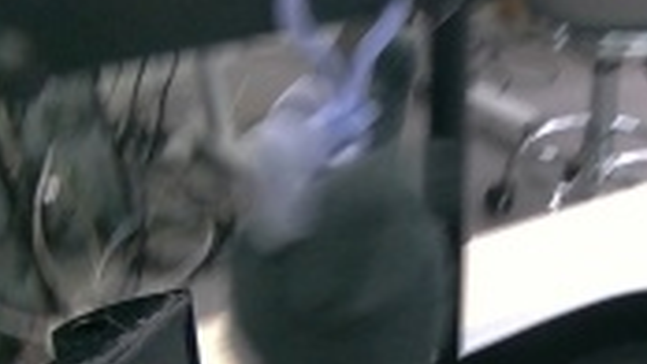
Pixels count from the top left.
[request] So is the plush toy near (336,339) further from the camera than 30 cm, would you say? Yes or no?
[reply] No.
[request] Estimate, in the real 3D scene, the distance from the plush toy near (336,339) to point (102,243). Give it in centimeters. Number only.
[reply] 148.9
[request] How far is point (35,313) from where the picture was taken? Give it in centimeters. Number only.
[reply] 141.3
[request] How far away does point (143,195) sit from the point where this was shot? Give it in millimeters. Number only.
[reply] 1752
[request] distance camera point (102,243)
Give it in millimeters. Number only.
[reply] 1614
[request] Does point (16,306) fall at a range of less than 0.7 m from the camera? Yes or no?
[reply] No.
